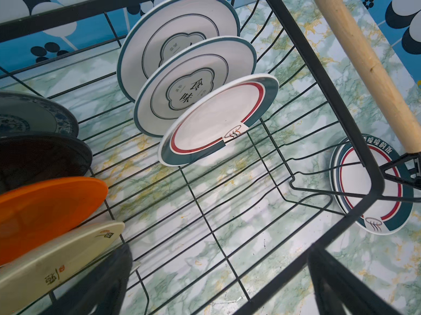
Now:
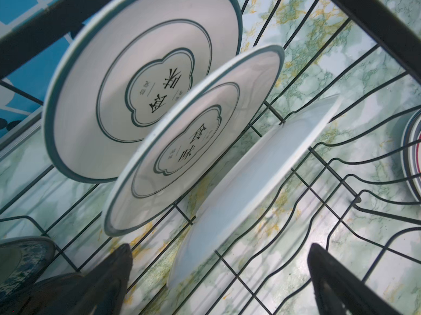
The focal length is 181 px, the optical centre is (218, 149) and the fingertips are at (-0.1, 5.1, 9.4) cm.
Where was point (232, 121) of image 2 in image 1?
[217, 95]
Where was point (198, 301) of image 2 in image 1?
[163, 214]
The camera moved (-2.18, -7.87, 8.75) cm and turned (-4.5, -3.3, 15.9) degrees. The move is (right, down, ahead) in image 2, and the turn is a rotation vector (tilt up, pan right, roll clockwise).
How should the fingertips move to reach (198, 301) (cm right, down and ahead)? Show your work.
Match in image 1: (163, 214)
Lens distortion: small
Without the rotation = (163, 214) rotated by (4.5, 3.3, -15.9) degrees = (192, 208)
Disparity in y = 208 - 301 = -93 px
Pixels from centre = 208 - 149 = 59 px
Depth = (focal length * move down - pixels from centre * move ahead) / disparity = (181 * (-7.87) - 59 * 8.75) / (-93) = (-1424.47 - 516.25) / (-93) = -1940.72 / (-93) = 20.9 cm
Right of the camera: about -2.3 cm
Down from the camera: about 16.5 cm
Offset = (right, down, depth) - fingertips = (-2.3, 16.5, 20.9) - (-0.1, 5.1, 9.4) = (-2.2, 11.4, 11.5) cm
Would the fingertips close on that exact spot? no
